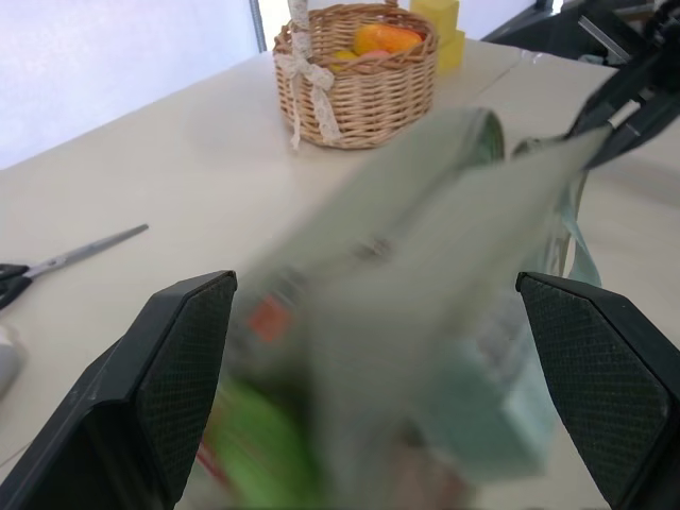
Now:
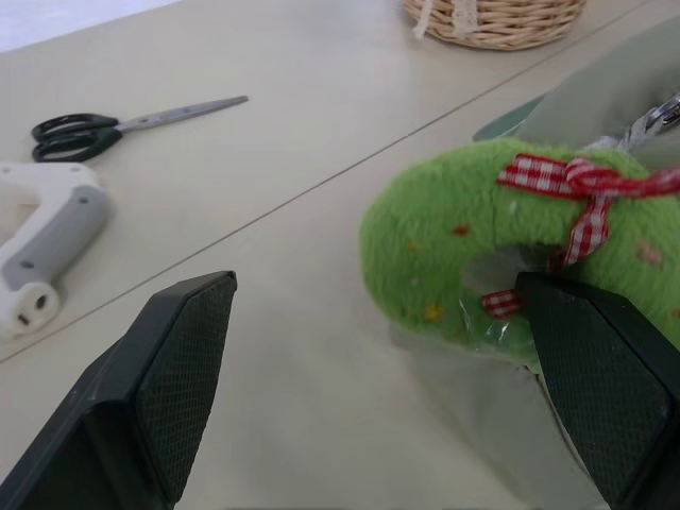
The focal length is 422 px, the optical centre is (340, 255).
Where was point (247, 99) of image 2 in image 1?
[147, 227]
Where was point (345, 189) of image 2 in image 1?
hidden
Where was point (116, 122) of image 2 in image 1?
[26, 269]
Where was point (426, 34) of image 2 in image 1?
[304, 142]
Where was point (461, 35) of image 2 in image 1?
[330, 142]
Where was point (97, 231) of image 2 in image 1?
[7, 382]
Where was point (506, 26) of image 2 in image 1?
[366, 130]
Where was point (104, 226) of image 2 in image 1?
[15, 376]
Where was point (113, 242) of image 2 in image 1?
[22, 391]
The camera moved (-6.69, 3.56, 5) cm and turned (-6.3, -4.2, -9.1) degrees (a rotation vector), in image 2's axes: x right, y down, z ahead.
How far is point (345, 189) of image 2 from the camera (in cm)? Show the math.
Match in image 1: hidden, so can't triangulate
Depth: about 28.9 cm
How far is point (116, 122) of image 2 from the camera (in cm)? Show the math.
Match in image 1: (26, 269)
Lens distortion: small
Corrected for the turn = (26, 269) rotated by (6.3, 4.2, 9.1) degrees = (74, 178)
Shift in y = 178 - 122 = 56 px
Pixels from centre = 178 - 255 = -77 px
Depth = (focal length * move down - pixels from centre * move ahead) / shift = (422 * 3.56 - (-77) * 5) / 56 = (1502.32 - (-385)) / 56 = 1887.32 / 56 = 33.7 cm
